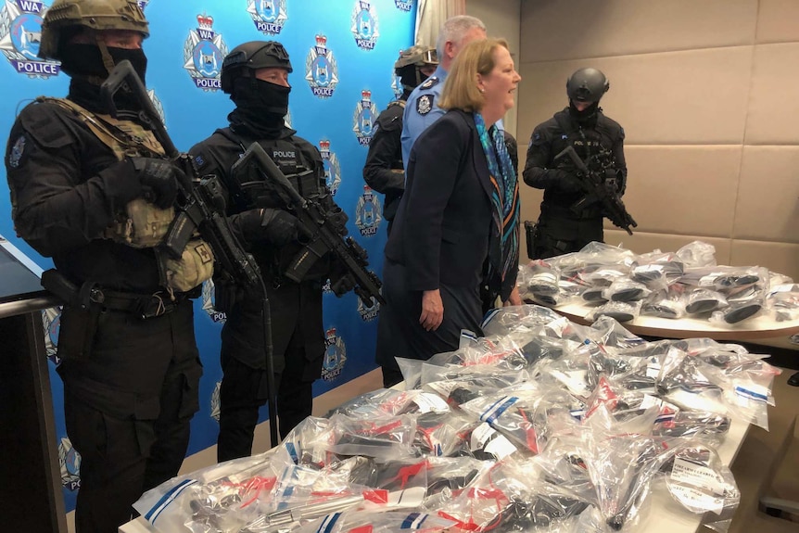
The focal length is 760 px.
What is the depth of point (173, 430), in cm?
227.7
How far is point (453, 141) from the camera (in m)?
2.290
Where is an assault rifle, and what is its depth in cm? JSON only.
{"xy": [189, 198], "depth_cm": 217.8}
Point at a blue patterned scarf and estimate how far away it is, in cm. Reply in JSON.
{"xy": [500, 200], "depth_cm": 246.3}
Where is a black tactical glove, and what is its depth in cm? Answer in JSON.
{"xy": [158, 180], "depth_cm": 201.5}
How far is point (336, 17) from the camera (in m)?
3.582
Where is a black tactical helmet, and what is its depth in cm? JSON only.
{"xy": [252, 60], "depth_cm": 260.4}
